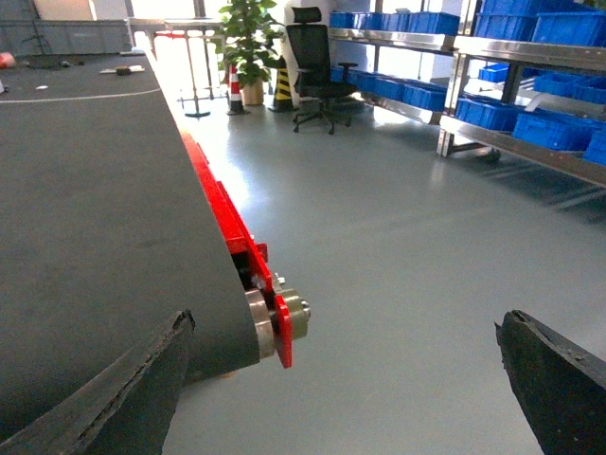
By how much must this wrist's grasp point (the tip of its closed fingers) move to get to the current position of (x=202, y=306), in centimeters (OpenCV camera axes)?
(-13.2, 6.0, 33.4)

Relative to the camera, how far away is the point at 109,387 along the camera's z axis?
2.80 inches

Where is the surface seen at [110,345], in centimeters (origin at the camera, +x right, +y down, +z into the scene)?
(-20.3, 11.3, 38.6)

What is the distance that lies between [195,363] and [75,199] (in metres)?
0.442

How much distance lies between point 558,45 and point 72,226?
8.442 feet

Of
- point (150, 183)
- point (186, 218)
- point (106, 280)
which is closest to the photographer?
point (106, 280)

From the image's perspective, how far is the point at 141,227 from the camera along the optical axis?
585 millimetres

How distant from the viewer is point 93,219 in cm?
60.6

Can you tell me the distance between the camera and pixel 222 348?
16.43 inches

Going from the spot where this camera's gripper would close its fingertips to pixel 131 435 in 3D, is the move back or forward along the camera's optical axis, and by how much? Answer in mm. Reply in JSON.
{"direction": "back", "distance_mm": 29}

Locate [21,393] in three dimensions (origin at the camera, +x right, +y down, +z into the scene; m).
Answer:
(-0.265, 0.147, 0.350)

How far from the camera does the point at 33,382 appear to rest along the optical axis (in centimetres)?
35.6

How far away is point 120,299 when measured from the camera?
17.34 inches

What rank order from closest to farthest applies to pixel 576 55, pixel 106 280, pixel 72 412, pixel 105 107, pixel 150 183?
pixel 72 412
pixel 106 280
pixel 150 183
pixel 105 107
pixel 576 55

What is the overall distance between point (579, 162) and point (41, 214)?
248.1cm

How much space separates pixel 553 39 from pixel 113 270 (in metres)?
2.622

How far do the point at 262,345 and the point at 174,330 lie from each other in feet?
1.198

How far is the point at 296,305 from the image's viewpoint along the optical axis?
0.466 meters

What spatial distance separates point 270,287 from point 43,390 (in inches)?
9.89

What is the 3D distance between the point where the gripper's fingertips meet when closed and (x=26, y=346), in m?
0.415

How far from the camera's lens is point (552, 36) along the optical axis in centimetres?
217.3

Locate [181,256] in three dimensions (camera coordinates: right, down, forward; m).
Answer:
(-0.174, 0.030, 0.517)

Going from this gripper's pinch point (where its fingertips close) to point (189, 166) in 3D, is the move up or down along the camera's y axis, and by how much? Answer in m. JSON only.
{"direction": "up", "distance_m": 0.168}

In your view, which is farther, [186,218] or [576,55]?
[576,55]

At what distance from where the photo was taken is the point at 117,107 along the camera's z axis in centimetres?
126.7

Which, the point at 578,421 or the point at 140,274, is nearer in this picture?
the point at 578,421

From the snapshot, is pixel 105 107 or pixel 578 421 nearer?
pixel 578 421
